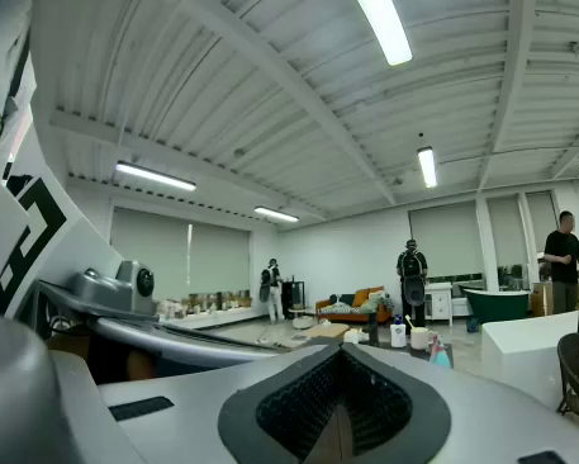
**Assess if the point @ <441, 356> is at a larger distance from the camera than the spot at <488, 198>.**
no

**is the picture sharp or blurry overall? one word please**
blurry

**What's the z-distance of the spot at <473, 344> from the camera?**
approx. 151 centimeters

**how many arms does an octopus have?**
an octopus has eight arms.

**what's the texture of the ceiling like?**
it's white and ridged, with long parallel grooves.

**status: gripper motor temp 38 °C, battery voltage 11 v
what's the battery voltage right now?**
the battery voltage is 11 v.

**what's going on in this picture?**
it's a wide-angle view of a large white room with a couch, a table with cups and bottles on it, a few standing figures, and grey equipment close to the camera.

